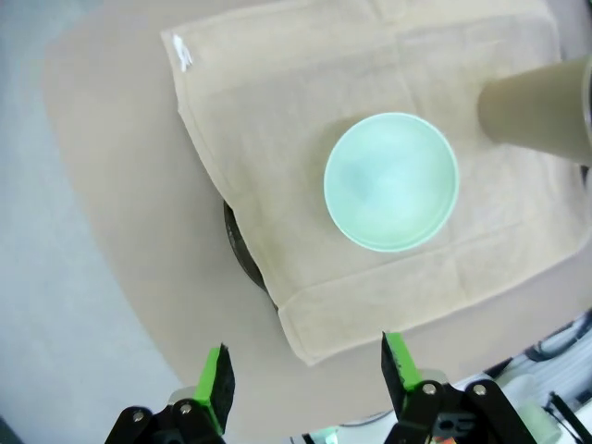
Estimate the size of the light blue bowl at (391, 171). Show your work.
Actual span ≈ 12.8 cm
Edge pixels: (391, 113), (391, 251)
Span in pixels = 251 - 113 = 138 px
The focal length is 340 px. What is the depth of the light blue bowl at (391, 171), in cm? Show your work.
Distance from the camera = focal length × actual span / span in pixels = 340 × 12.8 / 138 = 31.5 cm
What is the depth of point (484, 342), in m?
0.411
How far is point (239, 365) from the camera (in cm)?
38.1
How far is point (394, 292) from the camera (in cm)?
36.0
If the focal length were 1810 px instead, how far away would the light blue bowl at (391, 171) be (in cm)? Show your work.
Distance from the camera = focal length × actual span / span in pixels = 1810 × 12.8 / 138 = 167.9 cm
